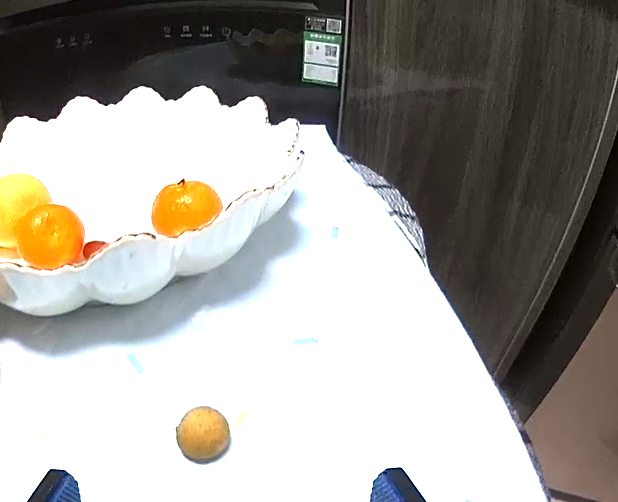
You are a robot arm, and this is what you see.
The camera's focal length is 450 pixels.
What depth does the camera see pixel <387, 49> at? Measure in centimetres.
Roughly 48.5 cm

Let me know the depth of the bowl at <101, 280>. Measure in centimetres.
Roughly 19.4 cm

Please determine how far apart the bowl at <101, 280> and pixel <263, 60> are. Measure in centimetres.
Roughly 42.1 cm

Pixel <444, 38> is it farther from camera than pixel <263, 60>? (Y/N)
N

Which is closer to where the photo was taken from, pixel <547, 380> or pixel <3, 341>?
Pixel <3, 341>

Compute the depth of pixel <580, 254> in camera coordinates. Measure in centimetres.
Roughly 52.6 cm

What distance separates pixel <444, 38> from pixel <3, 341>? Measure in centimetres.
Roughly 50.8 cm

